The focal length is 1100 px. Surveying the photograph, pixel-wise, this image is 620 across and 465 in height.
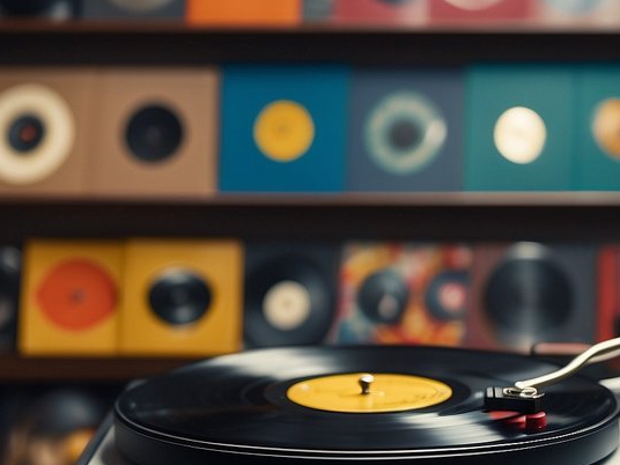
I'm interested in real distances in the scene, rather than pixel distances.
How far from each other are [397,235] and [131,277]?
688mm

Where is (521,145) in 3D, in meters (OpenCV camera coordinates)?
(0.53, -0.22, 2.73)

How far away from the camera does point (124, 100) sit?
291 centimetres

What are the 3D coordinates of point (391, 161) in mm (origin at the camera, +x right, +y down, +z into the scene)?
(206, -179, 2782)

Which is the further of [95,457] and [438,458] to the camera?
[95,457]

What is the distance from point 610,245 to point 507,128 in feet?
1.30

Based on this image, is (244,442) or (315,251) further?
(315,251)

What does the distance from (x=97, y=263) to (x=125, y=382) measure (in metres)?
0.32

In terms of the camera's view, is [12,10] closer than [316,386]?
No

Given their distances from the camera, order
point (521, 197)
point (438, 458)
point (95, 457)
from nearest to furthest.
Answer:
1. point (438, 458)
2. point (95, 457)
3. point (521, 197)

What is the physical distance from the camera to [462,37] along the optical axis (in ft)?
9.25

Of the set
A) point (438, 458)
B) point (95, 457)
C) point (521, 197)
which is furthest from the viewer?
point (521, 197)

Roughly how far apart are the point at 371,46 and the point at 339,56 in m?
0.09

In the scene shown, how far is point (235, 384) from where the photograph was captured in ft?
3.86

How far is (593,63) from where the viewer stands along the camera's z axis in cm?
277

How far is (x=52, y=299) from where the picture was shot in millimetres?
2913

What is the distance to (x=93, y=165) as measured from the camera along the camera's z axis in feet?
9.50

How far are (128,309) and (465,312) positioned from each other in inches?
33.6

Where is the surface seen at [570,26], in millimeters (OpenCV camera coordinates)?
(639, -508, 2663)

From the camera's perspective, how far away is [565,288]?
2.73 metres

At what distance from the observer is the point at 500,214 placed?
9.44 ft

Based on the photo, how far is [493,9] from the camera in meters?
2.75

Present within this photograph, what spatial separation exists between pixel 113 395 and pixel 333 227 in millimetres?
710
